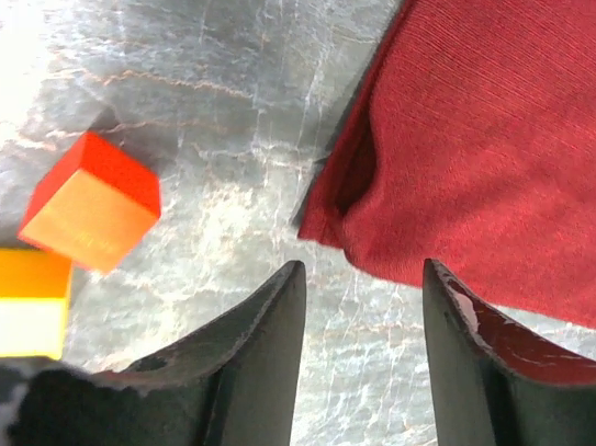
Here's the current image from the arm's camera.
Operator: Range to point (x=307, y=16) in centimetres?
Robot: Seen from the camera, point (x=307, y=16) lies at a depth of 14.3cm.
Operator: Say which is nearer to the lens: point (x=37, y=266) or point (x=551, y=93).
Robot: Of point (x=37, y=266) and point (x=551, y=93), nearest the camera position is point (x=37, y=266).
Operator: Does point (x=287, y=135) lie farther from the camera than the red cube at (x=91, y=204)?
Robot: Yep
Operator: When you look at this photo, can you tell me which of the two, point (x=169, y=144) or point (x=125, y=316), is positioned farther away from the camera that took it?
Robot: Of the two, point (x=169, y=144) and point (x=125, y=316), the farther is point (x=125, y=316).
